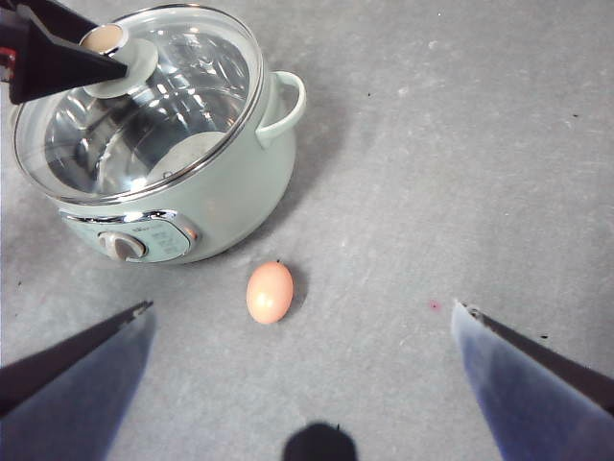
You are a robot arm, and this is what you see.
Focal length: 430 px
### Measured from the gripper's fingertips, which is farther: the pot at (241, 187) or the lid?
lid

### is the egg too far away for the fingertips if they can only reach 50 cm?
nope

